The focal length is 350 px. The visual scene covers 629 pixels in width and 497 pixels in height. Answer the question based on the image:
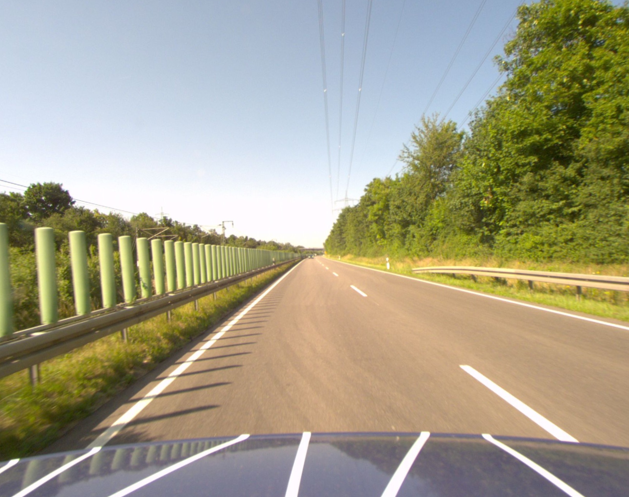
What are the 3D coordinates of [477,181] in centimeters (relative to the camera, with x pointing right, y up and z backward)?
(839, 340, -1836)

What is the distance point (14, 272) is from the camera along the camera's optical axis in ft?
25.5

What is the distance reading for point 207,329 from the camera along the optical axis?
310 inches

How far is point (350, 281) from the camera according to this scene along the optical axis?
20.1m

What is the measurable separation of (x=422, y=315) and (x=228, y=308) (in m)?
5.63

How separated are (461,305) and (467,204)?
1065cm

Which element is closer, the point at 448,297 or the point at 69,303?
the point at 69,303

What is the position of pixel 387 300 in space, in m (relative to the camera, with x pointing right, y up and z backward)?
(2.48, -1.78, -11.91)

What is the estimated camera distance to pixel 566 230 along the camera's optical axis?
14348 mm

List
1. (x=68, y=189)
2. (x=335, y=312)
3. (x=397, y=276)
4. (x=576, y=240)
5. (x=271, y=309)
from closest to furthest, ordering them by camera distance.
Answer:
(x=335, y=312)
(x=271, y=309)
(x=576, y=240)
(x=397, y=276)
(x=68, y=189)

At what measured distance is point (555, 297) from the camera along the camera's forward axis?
10481 millimetres

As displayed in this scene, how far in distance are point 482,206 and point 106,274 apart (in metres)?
17.6

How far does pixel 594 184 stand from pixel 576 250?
280cm

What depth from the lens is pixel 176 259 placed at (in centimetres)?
886

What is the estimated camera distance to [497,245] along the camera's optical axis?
19.7 metres

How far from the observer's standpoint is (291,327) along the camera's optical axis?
7966 millimetres

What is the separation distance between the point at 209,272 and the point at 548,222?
1437 centimetres

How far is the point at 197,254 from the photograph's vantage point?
10157 millimetres

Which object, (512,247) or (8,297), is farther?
(512,247)

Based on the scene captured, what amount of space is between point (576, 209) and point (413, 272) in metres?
9.33

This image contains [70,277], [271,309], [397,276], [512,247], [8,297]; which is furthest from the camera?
[397,276]

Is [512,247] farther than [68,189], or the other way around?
[68,189]

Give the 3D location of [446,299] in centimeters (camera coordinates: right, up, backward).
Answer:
(440, -170, -1177)
